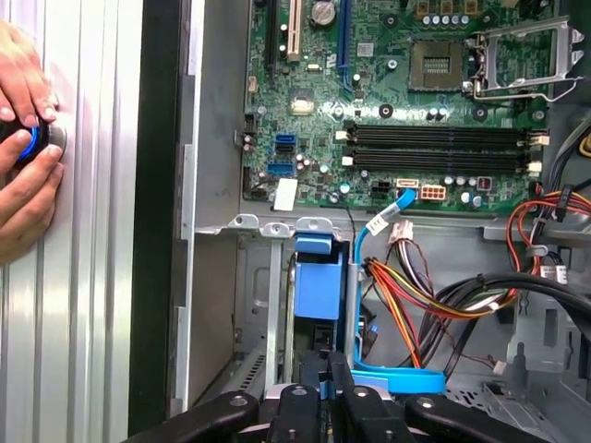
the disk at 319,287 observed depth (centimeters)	17.3
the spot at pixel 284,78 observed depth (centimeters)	31.3
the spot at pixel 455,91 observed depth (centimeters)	29.4
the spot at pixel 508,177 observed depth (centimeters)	29.1
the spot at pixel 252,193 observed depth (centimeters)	31.4
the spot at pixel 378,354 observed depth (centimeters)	32.3
